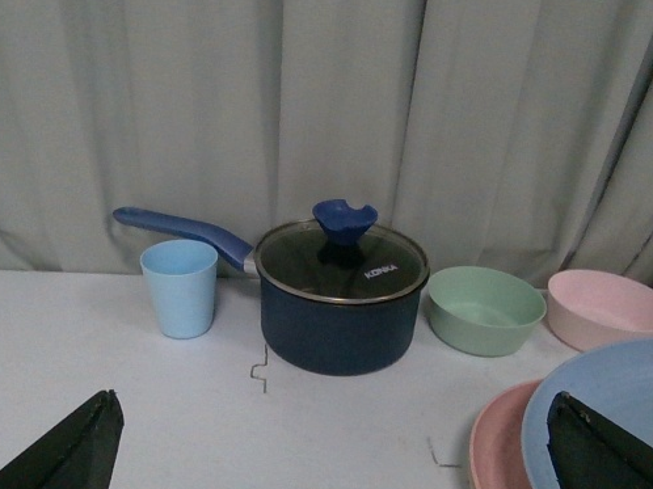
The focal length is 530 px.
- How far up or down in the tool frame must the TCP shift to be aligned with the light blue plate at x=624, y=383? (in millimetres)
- 205 mm down
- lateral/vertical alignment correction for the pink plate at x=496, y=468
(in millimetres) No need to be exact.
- 154 mm to the right, then 240 mm down
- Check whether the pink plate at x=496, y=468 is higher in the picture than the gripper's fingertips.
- no
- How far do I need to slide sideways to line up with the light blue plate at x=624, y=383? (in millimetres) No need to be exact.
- 269 mm to the right
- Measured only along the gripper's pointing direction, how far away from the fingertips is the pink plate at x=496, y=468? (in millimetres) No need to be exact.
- 187 mm
